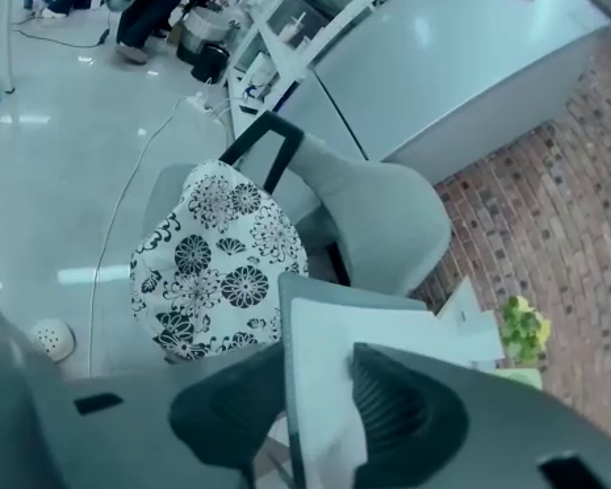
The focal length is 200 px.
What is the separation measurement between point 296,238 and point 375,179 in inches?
10.53

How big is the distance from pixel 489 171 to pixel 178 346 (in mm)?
1267

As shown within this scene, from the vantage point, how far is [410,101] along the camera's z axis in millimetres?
414

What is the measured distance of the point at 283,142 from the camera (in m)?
0.49

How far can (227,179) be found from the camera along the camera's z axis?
437 mm

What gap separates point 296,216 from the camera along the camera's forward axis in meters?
0.75

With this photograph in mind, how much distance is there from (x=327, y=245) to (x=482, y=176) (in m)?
0.98

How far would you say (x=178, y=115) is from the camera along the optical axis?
993 millimetres

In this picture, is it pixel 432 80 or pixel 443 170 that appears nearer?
pixel 432 80

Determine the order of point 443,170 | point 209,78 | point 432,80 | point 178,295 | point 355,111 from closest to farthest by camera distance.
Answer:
point 178,295, point 432,80, point 355,111, point 443,170, point 209,78

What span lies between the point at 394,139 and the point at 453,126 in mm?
177

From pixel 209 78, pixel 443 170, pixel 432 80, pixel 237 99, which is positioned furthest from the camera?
pixel 209 78

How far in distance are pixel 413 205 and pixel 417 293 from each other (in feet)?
2.47

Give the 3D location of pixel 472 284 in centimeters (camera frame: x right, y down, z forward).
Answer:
(81.6, 20.1, 78.1)

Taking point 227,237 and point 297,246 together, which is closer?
point 227,237

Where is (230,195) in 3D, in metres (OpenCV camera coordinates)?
(-0.175, -0.114, 0.445)

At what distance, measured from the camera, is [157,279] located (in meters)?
0.26

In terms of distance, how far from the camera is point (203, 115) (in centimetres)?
110.7

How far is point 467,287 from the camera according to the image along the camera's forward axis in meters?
0.58

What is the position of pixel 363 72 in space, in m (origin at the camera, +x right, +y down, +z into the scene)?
(0.175, -0.550, 0.501)

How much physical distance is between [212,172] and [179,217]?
0.13 metres

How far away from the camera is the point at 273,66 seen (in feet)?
3.46

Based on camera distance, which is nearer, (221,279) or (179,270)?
(179,270)
